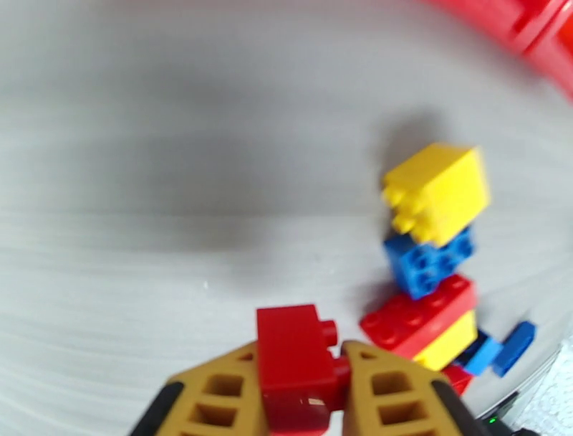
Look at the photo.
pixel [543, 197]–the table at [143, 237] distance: 302 mm
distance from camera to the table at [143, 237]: 116 mm
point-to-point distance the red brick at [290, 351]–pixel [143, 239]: 83 mm
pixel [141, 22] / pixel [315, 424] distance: 158 mm
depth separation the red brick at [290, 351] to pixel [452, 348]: 80 mm
